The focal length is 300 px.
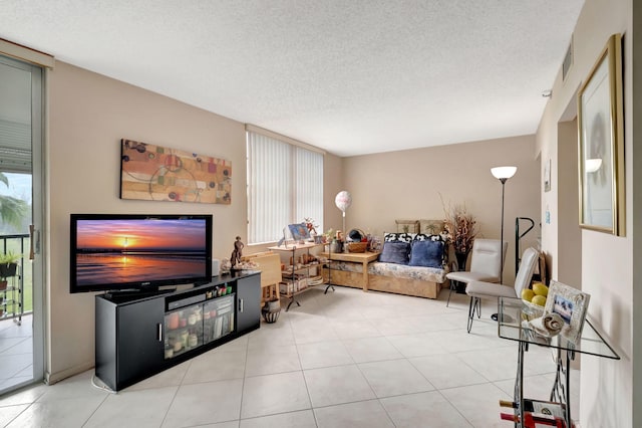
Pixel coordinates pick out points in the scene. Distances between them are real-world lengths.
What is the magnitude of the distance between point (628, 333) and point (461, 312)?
9.60 feet

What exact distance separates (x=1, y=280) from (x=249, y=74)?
2.36 m

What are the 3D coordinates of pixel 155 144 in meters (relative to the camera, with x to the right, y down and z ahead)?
(-1.59, -0.67, 2.85)

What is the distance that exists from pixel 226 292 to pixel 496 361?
250 cm

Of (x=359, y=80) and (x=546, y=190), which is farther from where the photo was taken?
(x=546, y=190)

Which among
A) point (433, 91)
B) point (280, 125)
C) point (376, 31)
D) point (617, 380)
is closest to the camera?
point (617, 380)

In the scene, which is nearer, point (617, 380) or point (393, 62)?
point (617, 380)

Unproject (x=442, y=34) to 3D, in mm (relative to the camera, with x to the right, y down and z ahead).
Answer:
(780, -1146, 1896)

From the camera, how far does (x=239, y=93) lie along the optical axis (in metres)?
2.89

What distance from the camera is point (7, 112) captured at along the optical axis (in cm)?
207

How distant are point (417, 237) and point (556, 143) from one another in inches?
106

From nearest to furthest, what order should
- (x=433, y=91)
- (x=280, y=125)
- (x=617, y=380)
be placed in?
(x=617, y=380) < (x=433, y=91) < (x=280, y=125)

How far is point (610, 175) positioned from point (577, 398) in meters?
1.81

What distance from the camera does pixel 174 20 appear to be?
69.3 inches

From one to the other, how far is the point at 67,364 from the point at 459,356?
3.20 m

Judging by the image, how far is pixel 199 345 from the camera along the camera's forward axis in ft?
8.71

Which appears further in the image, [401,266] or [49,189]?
[401,266]

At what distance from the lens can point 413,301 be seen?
419 centimetres

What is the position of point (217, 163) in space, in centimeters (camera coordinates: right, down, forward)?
(-120, -59, 343)

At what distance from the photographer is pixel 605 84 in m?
1.18

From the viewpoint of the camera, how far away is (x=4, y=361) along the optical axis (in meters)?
2.10

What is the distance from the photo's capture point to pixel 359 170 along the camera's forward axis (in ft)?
19.7

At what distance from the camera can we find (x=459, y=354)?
2645 mm
